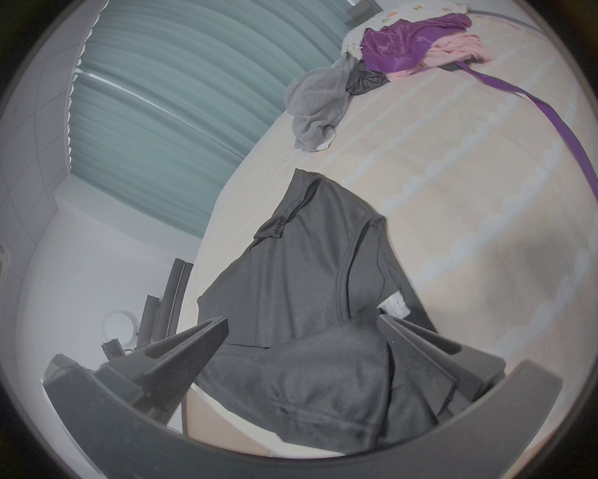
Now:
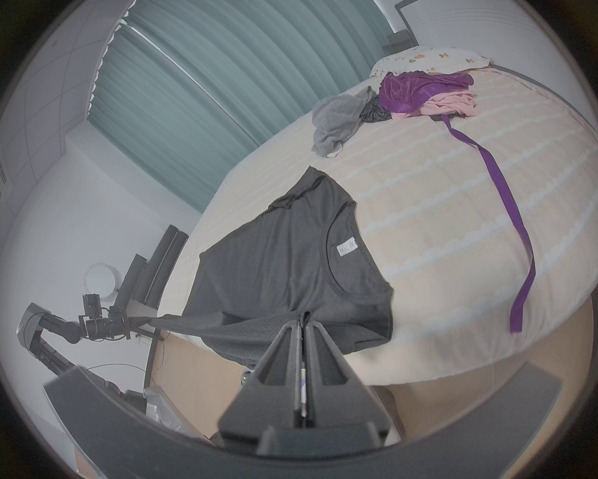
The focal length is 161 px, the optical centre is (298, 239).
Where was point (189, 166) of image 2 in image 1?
[180, 196]
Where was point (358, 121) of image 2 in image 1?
[346, 95]
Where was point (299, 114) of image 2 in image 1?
[277, 115]
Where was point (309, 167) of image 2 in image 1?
[296, 171]
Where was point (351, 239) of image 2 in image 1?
[396, 297]
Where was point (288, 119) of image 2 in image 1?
[267, 123]
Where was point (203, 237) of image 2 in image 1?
[200, 275]
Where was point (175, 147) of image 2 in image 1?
[161, 180]
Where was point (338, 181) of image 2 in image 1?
[343, 183]
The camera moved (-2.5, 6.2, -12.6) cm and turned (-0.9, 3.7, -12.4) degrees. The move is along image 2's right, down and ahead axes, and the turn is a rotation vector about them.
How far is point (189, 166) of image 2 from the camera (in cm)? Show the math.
Match in image 1: (180, 196)
Lens distortion: too large to triangulate
Estimated depth ≈ 173.4 cm
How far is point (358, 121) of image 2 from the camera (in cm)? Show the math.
Match in image 1: (346, 95)
Lens distortion: too large to triangulate
Estimated depth ≈ 43.1 cm
